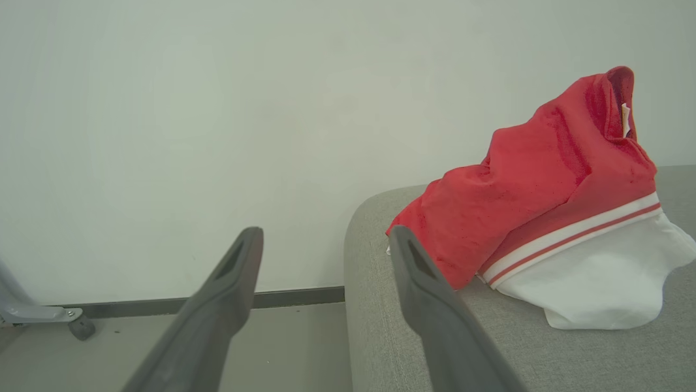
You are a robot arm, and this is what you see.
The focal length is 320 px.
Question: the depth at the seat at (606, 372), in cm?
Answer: Approx. 24.1 cm.

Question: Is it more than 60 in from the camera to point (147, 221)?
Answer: No.

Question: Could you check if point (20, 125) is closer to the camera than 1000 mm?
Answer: Yes.

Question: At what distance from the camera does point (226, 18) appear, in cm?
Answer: Approx. 55.3 cm.

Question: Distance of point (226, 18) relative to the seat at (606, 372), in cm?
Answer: Approx. 67.2 cm.

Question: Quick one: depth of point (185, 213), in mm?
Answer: Approx. 698 mm.

